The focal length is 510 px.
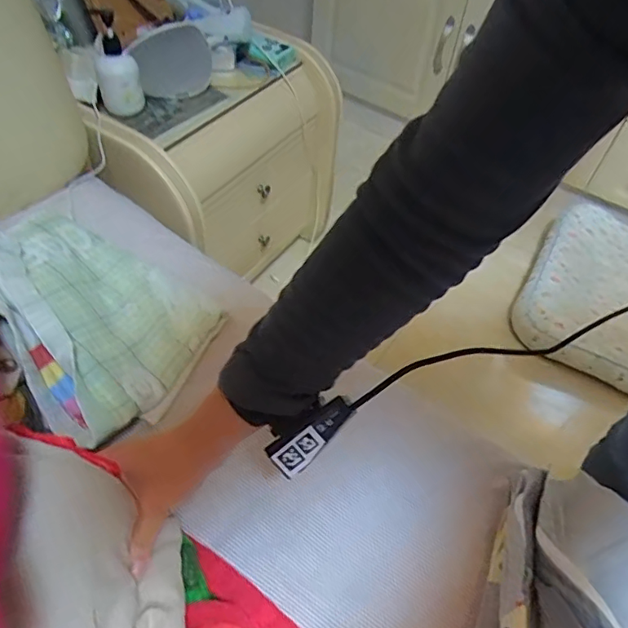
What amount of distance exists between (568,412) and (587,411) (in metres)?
0.04

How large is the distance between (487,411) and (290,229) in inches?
24.76

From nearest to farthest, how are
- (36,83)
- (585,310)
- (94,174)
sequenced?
(94,174), (36,83), (585,310)

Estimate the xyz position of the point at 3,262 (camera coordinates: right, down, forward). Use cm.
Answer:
(-31.4, -5.2, 51.7)

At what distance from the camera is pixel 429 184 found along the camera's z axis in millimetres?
288

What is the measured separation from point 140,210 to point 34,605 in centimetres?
56.2

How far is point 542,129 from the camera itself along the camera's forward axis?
0.25m

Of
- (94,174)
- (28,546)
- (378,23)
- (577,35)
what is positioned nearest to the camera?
(577,35)

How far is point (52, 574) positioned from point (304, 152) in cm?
94.5

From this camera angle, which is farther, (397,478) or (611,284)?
(611,284)

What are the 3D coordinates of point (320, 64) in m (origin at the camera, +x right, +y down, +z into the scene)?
(0.012, -0.504, 1.034)

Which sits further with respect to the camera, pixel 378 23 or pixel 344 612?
pixel 378 23

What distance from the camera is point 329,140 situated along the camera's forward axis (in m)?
1.12

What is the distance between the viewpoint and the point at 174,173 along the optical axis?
0.83 meters

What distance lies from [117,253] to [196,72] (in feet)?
1.45

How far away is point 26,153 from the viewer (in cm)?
113.4

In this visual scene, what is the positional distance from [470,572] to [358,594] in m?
0.10

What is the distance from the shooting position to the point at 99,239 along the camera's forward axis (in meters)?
0.62

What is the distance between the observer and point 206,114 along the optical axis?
2.842 ft

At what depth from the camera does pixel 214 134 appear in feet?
2.85

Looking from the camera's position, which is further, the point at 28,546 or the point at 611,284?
the point at 611,284

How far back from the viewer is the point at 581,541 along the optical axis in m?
0.43

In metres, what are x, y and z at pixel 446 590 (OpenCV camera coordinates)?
(0.117, 0.244, 0.450)
